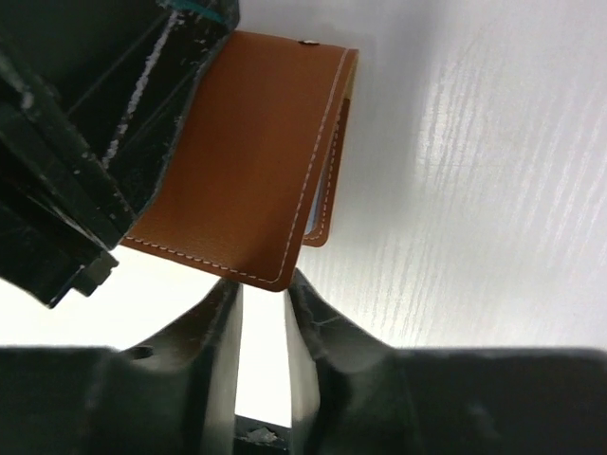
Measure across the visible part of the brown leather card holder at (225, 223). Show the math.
Physical span ~ 7.5 cm
Edges: (214, 273), (289, 40)
Span in pixels = sqrt((289 - 214)**2 + (273 - 40)**2) = 245 px
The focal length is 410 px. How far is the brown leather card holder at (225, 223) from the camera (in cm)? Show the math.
Distance = focal length * physical span / span in pixels = 410 * 7.5 / 245 = 12.6 cm
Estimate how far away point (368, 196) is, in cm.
15.3
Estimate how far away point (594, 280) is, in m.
0.14
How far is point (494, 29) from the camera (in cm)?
12.3
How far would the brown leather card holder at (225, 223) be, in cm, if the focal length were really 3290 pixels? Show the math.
Distance = focal length * physical span / span in pixels = 3290 * 7.5 / 245 = 100.7 cm
